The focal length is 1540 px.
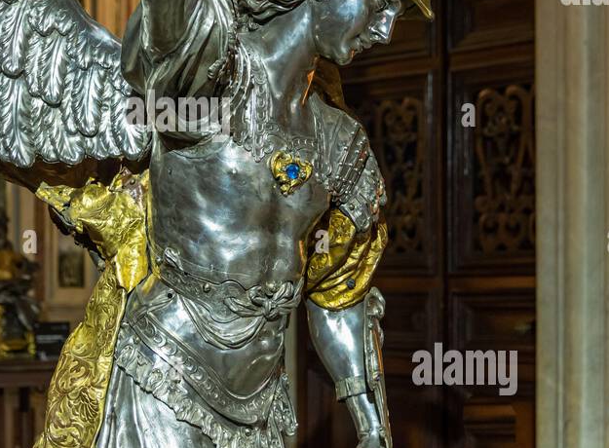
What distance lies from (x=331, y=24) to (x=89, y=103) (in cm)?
50

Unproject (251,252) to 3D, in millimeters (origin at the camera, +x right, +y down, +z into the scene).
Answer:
(-101, 55, 2971)

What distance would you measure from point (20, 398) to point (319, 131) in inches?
153

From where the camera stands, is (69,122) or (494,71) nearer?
(69,122)

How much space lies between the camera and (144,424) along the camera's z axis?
3005 mm

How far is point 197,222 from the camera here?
9.75 feet

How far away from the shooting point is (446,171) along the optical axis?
6.25 meters

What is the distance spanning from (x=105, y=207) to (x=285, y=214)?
0.39 metres

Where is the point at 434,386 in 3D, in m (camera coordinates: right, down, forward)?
(0.51, 0.64, 6.25)

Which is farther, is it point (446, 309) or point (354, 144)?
point (446, 309)

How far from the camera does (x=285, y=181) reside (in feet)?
9.72

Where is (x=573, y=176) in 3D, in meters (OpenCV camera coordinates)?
(0.93, -0.17, 5.45)

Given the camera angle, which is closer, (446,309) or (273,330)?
(273,330)

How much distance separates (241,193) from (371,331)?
0.49 metres

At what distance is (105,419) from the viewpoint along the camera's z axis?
3051mm

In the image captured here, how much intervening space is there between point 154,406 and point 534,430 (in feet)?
10.3

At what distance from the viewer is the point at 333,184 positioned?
10.1 ft

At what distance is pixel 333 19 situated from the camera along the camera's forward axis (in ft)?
9.69

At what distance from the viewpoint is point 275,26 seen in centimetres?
298

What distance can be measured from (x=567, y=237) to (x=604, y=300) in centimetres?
25

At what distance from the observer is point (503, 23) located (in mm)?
6049
